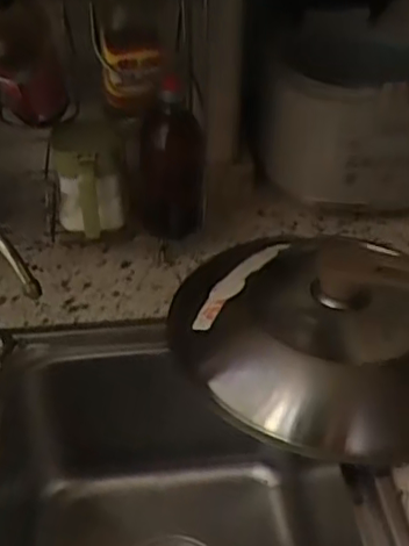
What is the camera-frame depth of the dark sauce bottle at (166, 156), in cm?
78.7
